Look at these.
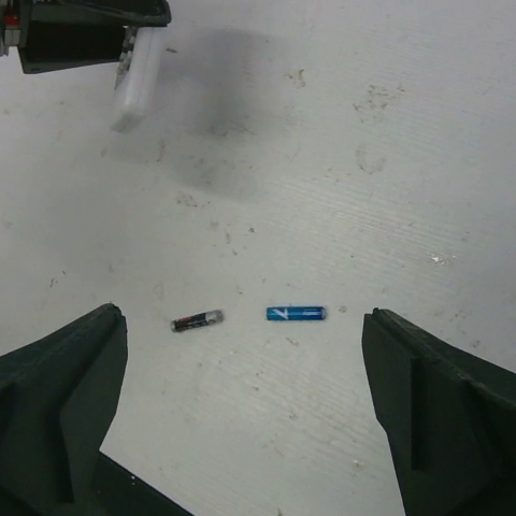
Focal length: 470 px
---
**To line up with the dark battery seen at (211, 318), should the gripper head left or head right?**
Left

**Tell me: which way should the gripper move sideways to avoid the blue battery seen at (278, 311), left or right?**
Left

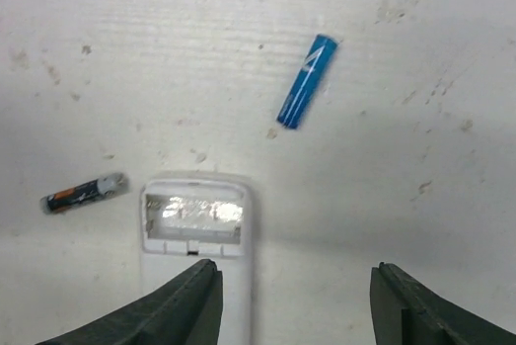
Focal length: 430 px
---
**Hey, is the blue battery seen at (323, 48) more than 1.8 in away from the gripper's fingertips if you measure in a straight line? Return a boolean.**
True

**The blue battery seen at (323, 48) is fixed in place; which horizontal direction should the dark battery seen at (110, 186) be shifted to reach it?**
Right

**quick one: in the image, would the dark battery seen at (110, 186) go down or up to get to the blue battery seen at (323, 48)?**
Up

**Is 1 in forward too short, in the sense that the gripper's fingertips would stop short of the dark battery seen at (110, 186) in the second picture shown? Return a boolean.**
True

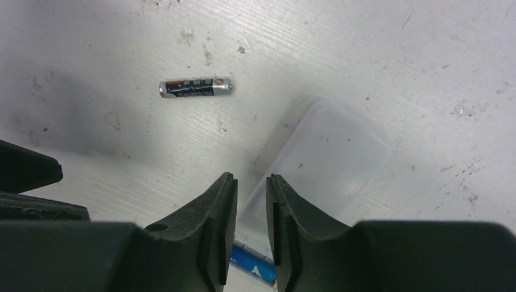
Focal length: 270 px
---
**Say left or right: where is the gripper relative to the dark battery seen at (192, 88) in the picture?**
Right

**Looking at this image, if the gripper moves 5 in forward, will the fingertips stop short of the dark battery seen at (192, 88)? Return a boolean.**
False

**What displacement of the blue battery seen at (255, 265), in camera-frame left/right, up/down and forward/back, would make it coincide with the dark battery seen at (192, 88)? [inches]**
Left 1 in; up 5 in; back 1 in

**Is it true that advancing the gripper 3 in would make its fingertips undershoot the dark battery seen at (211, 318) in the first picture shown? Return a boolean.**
True

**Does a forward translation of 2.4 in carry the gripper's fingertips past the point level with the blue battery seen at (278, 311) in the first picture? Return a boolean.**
False

